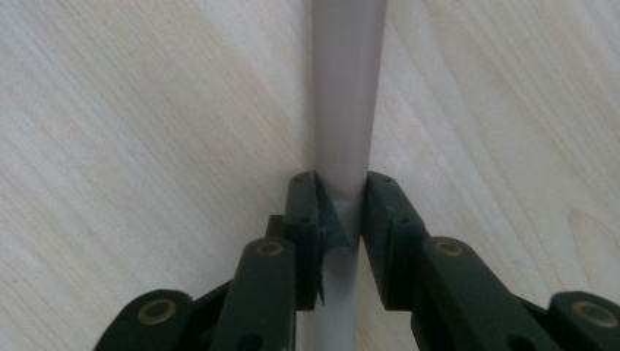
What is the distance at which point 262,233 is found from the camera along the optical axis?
4.61 inches

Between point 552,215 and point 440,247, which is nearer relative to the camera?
point 440,247

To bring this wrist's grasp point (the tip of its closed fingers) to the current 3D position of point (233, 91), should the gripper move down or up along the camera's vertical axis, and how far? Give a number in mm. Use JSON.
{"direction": "up", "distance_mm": 36}

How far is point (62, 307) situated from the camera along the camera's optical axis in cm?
11.4

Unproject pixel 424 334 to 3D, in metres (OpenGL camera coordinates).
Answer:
(0.025, -0.035, -0.069)

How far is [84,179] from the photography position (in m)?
0.110

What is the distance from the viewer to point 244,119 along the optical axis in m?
0.112

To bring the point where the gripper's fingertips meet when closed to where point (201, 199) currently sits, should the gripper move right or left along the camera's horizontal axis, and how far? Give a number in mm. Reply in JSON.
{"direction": "left", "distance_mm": 48}

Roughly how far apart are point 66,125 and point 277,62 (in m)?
0.075

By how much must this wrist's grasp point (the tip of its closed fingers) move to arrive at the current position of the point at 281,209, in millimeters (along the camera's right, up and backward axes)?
(-19, -6, -4)

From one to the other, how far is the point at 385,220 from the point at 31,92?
0.121 meters

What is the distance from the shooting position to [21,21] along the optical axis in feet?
0.337

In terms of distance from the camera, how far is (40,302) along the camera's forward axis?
0.371ft

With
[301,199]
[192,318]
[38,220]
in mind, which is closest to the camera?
[192,318]

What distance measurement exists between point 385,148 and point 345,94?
3.9 cm

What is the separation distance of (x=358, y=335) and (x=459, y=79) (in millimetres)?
102

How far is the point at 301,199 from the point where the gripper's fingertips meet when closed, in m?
0.032

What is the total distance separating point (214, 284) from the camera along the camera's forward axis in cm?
11.8

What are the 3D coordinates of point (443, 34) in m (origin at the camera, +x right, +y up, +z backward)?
(0.049, 0.051, -0.115)

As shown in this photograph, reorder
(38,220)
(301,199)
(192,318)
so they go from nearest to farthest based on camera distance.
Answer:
(192,318) → (301,199) → (38,220)

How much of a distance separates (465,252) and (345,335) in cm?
5.5

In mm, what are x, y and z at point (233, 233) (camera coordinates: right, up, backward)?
(-28, -21, -116)

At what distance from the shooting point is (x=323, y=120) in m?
0.088

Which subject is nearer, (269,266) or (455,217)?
(269,266)

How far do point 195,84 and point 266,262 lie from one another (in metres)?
0.073

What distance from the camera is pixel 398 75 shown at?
0.377ft

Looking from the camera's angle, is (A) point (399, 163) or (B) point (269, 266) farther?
(A) point (399, 163)
